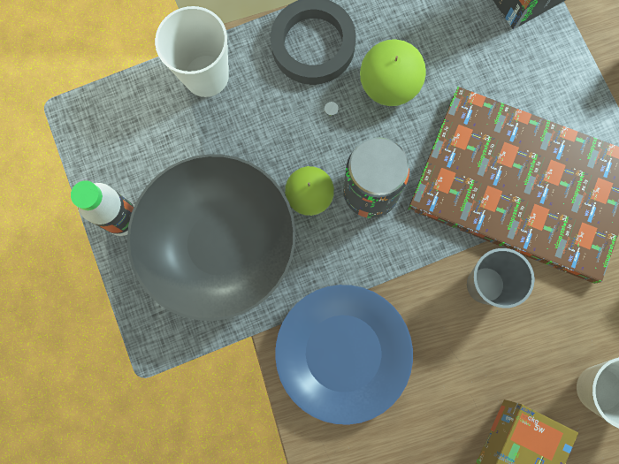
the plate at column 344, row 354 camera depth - 32 inches
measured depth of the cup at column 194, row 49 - 34 inches
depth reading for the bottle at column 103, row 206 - 29 inches
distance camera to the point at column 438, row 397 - 32 inches
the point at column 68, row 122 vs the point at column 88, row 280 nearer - the point at column 68, row 122
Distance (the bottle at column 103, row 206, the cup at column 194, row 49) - 10 inches
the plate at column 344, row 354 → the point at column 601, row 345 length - 12 inches
